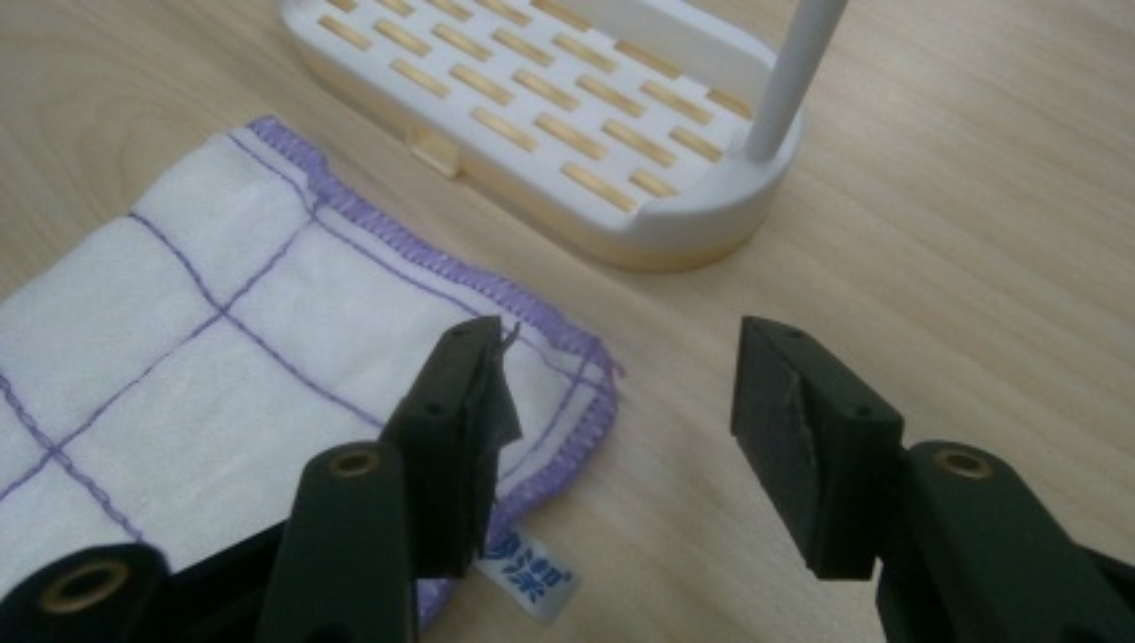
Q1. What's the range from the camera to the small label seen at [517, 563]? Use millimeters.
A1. 124

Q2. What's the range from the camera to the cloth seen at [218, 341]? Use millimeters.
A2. 148

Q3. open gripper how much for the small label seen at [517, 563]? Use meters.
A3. 0.011

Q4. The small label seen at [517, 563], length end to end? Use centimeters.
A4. 1.9

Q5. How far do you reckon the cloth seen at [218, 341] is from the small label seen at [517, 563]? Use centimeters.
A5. 9.4

